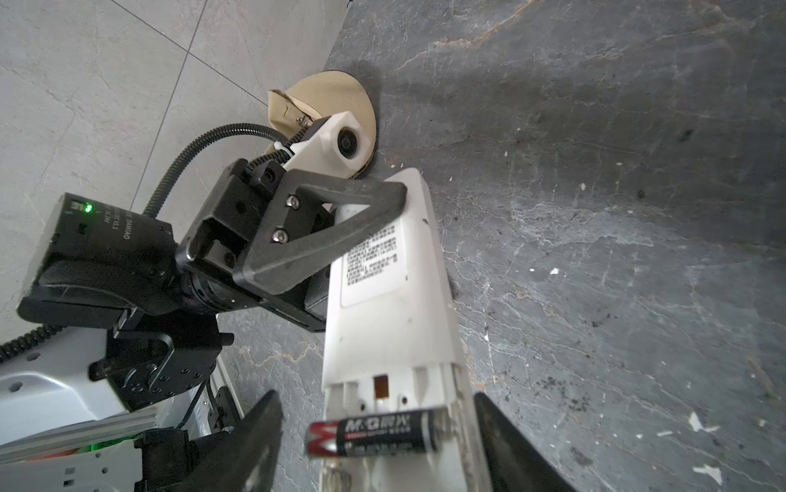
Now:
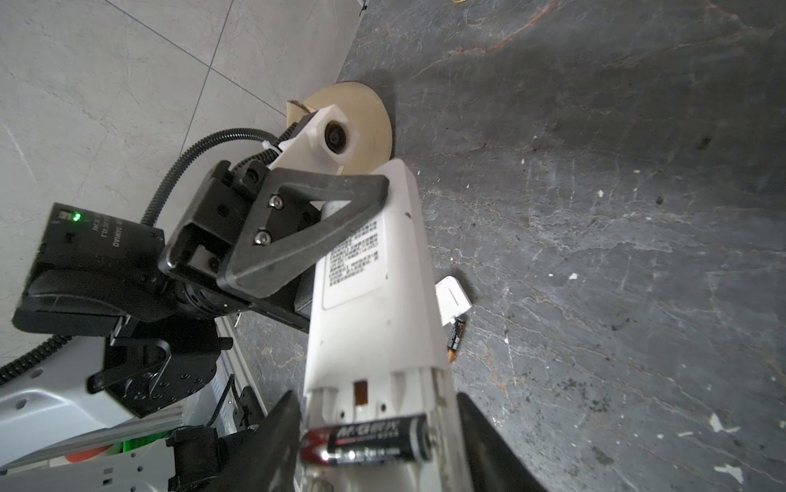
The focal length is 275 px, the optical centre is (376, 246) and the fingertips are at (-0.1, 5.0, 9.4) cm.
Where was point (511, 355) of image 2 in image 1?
[491, 352]
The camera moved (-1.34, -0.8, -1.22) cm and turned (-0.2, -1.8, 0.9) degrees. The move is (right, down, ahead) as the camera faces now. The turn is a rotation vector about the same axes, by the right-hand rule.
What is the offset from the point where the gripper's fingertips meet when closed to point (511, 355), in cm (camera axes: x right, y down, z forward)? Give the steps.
Match in image 1: (491, 352)
Lens distortion: small
With the camera's turn undone = (491, 352) rotated by (0.2, 1.8, -0.9) degrees = (503, 350)
Parallax in x = 503 - 511 = -8 px, too small to triangulate
Estimated depth ≈ 25.5 cm
Right of the camera ≈ 12.6 cm
Down from the camera ≈ 9.4 cm
Offset = (right, down, depth) - fingertips = (12.6, 9.4, 25.5) - (-0.1, 5.0, 9.4) = (12.7, 4.4, 16.1) cm
Between the fingers? no
